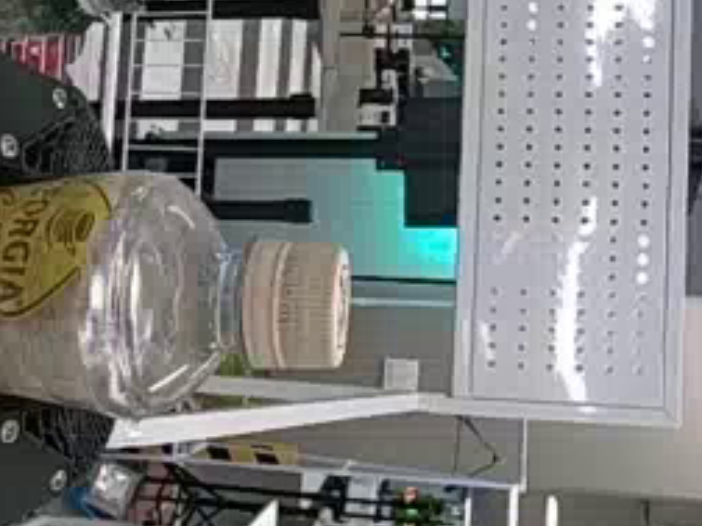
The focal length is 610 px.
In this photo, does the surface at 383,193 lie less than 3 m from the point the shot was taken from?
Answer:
yes
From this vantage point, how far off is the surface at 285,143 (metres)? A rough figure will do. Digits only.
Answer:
1.5
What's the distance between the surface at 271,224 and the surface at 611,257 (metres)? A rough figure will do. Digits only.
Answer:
1.8
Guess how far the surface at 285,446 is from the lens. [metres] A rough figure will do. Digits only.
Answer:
2.1
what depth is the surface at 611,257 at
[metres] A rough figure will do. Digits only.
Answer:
0.5
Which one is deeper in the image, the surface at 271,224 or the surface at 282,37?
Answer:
surface at 282,37
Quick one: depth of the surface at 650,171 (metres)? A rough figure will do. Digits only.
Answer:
0.5
